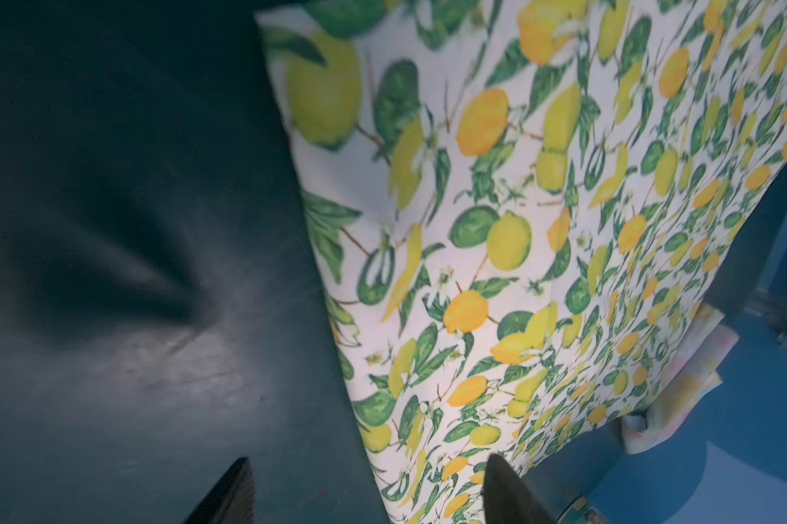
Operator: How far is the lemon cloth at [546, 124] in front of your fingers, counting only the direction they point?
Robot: 8.5 centimeters
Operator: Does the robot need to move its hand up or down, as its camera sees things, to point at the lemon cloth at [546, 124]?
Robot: Up
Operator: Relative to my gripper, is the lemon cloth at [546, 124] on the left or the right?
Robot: Right
